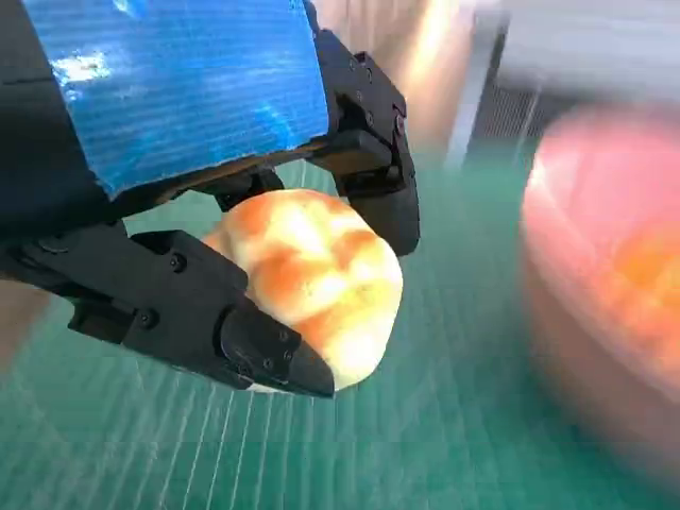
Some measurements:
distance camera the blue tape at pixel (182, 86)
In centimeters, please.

5.8 centimeters

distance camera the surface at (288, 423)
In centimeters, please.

18.7 centimeters

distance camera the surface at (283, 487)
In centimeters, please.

16.7 centimeters

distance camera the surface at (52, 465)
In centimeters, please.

17.0 centimeters

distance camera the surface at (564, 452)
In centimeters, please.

18.2 centimeters

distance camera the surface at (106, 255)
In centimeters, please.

7.0 centimeters

